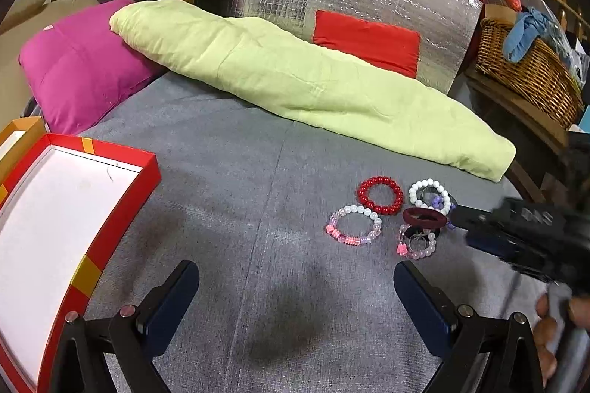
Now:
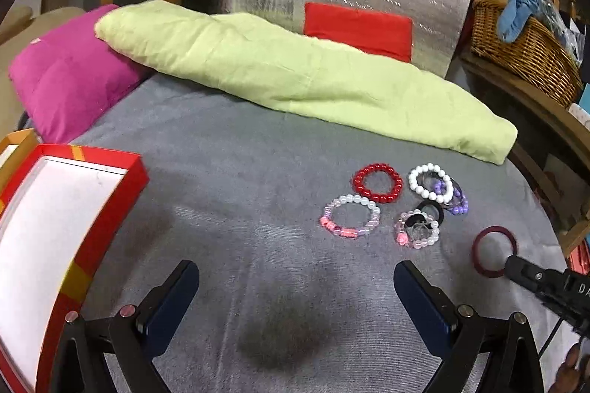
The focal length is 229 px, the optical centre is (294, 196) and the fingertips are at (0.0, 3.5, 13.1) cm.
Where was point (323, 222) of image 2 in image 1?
[328, 230]
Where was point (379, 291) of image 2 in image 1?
[378, 295]
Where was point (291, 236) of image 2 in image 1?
[298, 241]
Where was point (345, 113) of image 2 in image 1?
[352, 125]
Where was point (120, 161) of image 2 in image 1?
[133, 158]
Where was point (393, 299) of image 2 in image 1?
[391, 303]
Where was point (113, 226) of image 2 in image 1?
[125, 222]
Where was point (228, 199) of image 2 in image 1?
[238, 201]
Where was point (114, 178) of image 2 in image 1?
[125, 175]
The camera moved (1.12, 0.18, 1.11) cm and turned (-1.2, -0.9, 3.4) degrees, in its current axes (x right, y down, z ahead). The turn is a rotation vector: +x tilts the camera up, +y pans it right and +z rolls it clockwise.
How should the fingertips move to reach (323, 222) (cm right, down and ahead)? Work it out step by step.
In image 1: (328, 230)
Lens distortion: too large to triangulate
Depth by eye ~ 19.3 cm
Right of the camera = (x - centre x) * depth / focal length = (323 - 294) * 19.3 / 229 = 2.4 cm
Down from the camera = (y - centre y) * depth / focal length = (222 - 196) * 19.3 / 229 = 2.2 cm
From the fingertips = (right, down, depth) - fingertips = (2.4, 2.2, 19.3) - (0.0, 3.5, 13.1) = (2.4, -1.3, 6.2) cm
Between the fingers? no
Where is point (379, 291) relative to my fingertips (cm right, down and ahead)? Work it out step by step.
In image 1: (378, 295)
Lens distortion: too large to triangulate
Depth by eye ~ 15.4 cm
Right of the camera ~ 6.4 cm
Down from the camera ~ 7.2 cm
From the fingertips = (right, down, depth) - fingertips = (6.4, 7.2, 15.4) - (0.0, 3.5, 13.1) = (6.4, 3.7, 2.3) cm
Between the fingers? no
